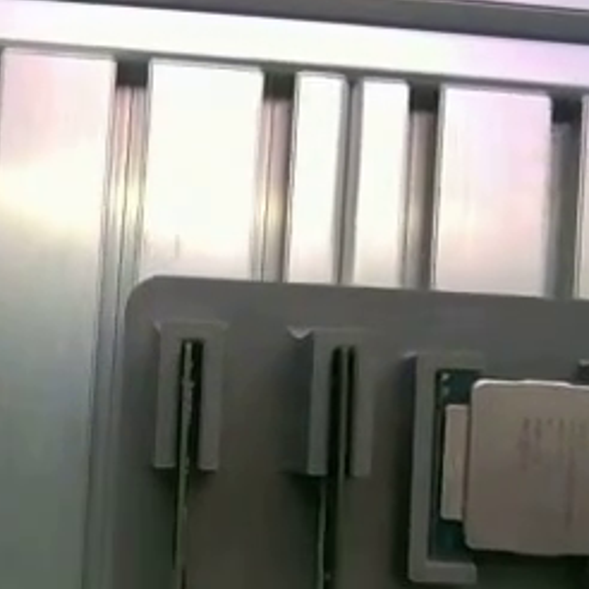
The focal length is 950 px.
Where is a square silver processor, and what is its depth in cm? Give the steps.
Pixel: (542, 453)
Endpoints: (538, 554), (546, 382)
Apparent span = sqrt((546 - 538)**2 + (554 - 382)**2) = 172 px
Physical span ~ 4.3 cm
Depth = focal length * physical span / apparent span = 950 * 4.3 / 172 = 23.8 cm
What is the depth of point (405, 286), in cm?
25.6
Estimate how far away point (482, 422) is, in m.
0.234
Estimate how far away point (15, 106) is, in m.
0.252
